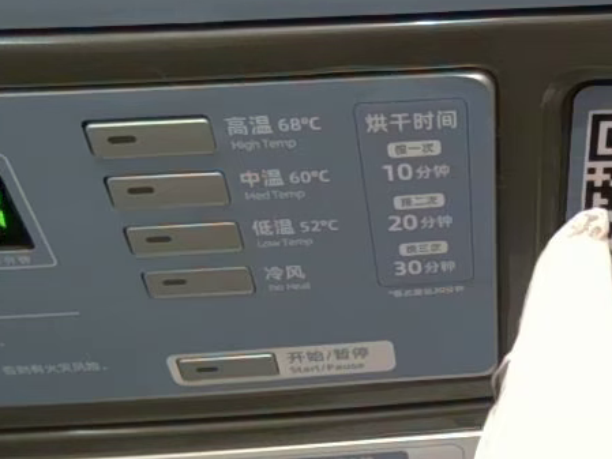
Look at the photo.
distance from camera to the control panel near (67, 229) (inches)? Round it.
9 inches

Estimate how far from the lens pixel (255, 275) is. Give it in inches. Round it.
9 inches

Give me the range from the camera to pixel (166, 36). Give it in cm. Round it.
20 centimeters

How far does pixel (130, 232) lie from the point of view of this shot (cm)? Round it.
24 centimeters

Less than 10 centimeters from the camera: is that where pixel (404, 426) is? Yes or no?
no

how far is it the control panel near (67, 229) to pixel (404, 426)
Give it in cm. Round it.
11 centimeters

